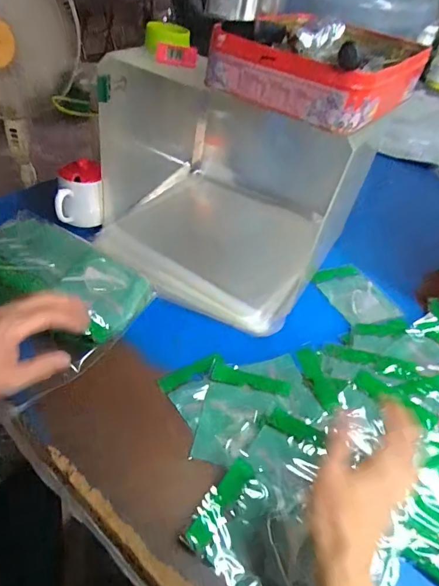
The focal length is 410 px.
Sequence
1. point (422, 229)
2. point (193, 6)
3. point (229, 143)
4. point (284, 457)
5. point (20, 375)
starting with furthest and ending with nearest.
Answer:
point (422, 229), point (229, 143), point (193, 6), point (284, 457), point (20, 375)

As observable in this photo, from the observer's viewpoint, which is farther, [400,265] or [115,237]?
[400,265]

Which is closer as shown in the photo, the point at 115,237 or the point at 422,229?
the point at 115,237

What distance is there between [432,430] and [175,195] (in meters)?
0.599

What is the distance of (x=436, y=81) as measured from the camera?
43.26 inches

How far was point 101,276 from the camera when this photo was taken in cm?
57.5

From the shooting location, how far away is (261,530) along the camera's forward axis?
1.320 feet

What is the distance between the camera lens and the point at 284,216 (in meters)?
0.891

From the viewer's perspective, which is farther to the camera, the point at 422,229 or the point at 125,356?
the point at 422,229

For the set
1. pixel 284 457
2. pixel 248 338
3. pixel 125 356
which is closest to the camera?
pixel 284 457

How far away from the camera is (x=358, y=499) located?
34.7 cm

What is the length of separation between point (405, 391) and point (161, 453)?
1.016ft

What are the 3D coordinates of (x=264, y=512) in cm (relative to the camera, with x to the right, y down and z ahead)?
(4.5, 22.7, 41.2)

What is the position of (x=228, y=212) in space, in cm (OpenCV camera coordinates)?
(1.3, -16.8, 90.9)

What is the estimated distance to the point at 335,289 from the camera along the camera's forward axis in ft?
2.363

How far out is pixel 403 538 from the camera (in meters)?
0.419

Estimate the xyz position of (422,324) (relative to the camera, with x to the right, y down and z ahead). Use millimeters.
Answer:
(285, 49, 617)

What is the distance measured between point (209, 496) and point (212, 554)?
0.170 ft

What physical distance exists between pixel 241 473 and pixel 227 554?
0.080 metres

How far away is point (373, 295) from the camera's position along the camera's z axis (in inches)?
28.28

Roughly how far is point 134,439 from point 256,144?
0.609 meters

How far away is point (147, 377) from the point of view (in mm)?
531

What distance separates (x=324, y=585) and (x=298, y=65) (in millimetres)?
477
